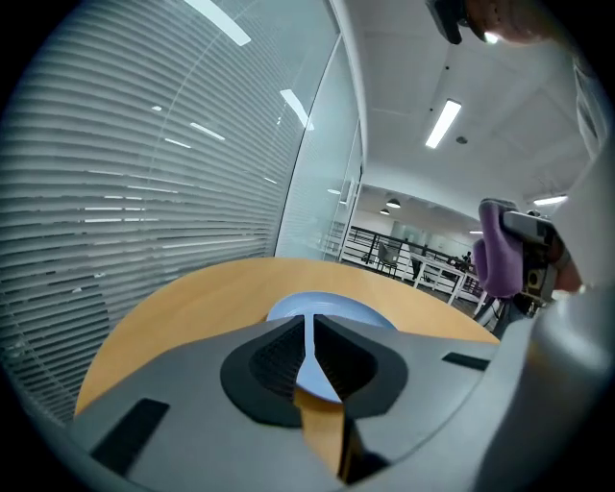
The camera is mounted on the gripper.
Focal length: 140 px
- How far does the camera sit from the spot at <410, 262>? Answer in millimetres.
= 3522
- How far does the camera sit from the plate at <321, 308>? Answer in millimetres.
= 314
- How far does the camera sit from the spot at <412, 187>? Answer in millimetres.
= 3089
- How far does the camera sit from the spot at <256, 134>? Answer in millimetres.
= 405
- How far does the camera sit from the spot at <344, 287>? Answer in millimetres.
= 494
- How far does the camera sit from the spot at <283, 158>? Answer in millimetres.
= 579
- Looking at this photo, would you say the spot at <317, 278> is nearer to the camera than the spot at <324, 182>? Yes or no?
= Yes.
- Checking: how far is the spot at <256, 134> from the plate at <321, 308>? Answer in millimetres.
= 568
